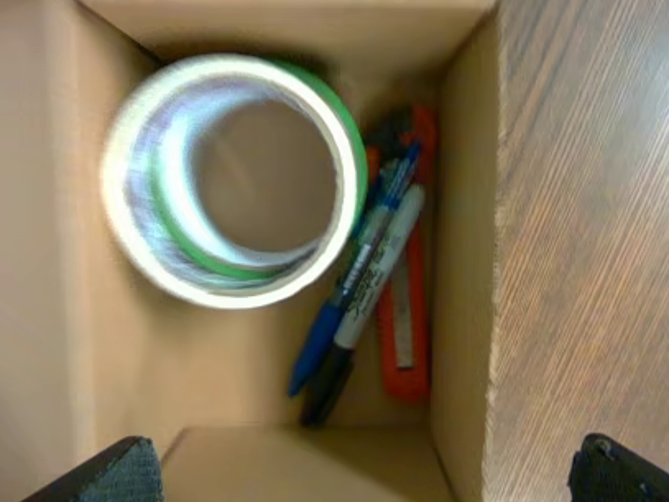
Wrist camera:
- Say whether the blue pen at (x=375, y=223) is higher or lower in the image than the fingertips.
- Higher.
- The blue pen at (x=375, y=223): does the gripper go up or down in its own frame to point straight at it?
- Down.
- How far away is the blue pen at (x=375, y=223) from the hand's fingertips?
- 173 mm.
